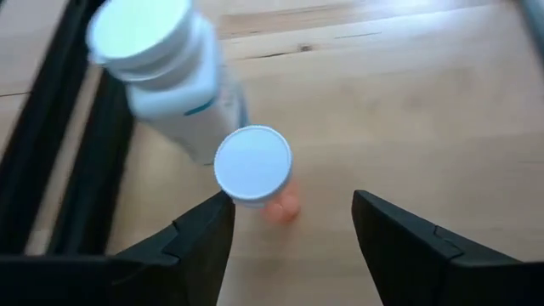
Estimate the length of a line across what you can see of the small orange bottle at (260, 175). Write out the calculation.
Actual size ≈ 2.4 cm
Opposite edges: (217, 182), (291, 170)
Size in pixels = √((291 − 217)² + (182 − 170)²) = 75 px
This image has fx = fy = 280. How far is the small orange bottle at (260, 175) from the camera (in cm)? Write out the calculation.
Depth = focal length × actual size / size in pixels = 280 × 2.4 / 75 = 9.0 cm
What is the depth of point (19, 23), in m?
0.258
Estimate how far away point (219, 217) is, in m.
0.083
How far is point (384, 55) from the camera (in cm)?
17.2
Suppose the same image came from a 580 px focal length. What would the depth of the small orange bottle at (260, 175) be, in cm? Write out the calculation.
Depth = focal length × actual size / size in pixels = 580 × 2.4 / 75 = 18.6 cm
